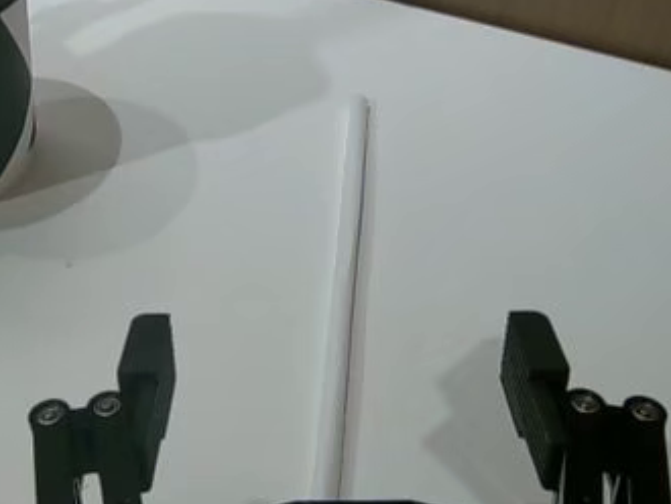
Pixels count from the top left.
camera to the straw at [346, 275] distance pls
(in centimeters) about 29.0cm
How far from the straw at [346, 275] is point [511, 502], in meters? about 0.092m
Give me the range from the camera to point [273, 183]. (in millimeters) about 316mm
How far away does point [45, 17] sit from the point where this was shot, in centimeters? about 36.5cm
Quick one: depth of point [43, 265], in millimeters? about 281mm
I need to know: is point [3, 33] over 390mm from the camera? nope
